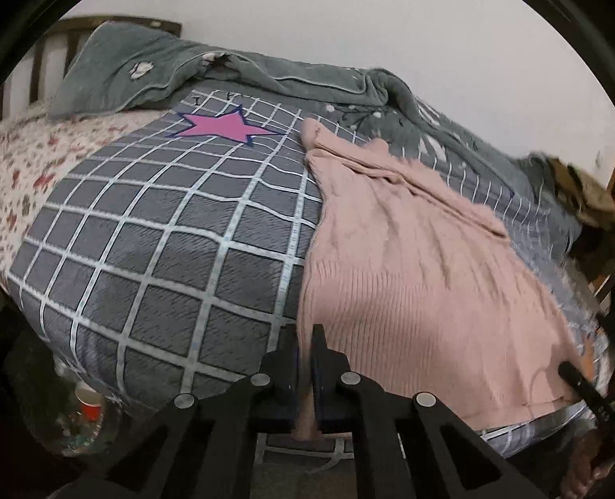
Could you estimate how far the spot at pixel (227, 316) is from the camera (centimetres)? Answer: About 12.8 centimeters.
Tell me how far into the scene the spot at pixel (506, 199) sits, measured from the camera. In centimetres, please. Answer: About 49.1 centimeters.
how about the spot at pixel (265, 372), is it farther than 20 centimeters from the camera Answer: No.
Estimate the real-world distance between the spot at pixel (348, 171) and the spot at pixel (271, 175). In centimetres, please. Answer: About 10.1 centimeters.
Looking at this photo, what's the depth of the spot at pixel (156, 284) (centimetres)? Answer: About 12.4 centimeters.
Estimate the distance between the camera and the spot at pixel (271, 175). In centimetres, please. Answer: About 22.0 centimeters.
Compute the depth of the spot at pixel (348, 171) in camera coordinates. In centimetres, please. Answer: About 27.5 centimeters.
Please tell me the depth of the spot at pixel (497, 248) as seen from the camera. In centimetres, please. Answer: About 28.0 centimeters.
